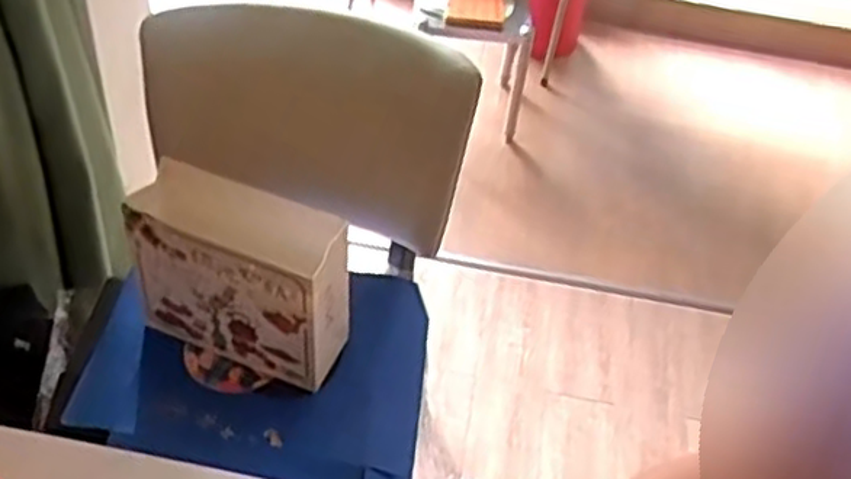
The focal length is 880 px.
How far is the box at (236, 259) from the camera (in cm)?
112.3
